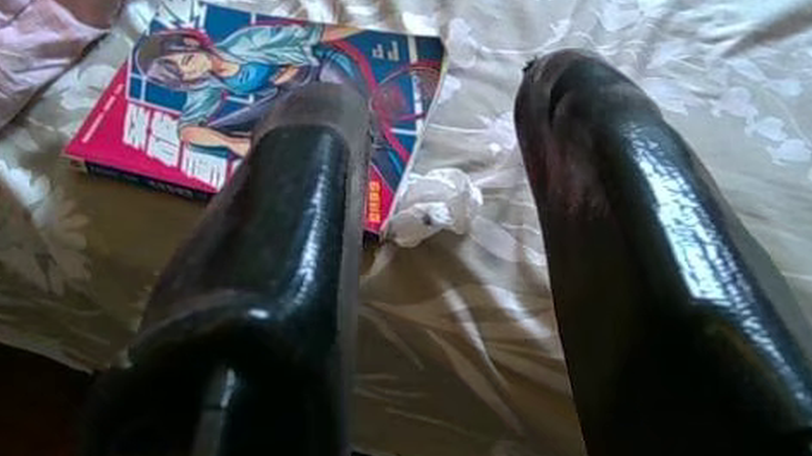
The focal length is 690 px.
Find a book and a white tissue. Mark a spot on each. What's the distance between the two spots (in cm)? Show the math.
Book: pixel (183, 105), depth ≈ 46.4 cm
White tissue: pixel (442, 200), depth ≈ 41.2 cm
Gap across the image ≈ 18.5 cm
Depth gap = 46.4 − 41.2 = 5.2 cm
Total distance = √(gap across the image² + depth gap²) = √(18.5² + 5.2²) = 19.2 cm
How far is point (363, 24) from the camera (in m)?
0.526
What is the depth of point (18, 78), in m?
0.461
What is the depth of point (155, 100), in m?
0.466
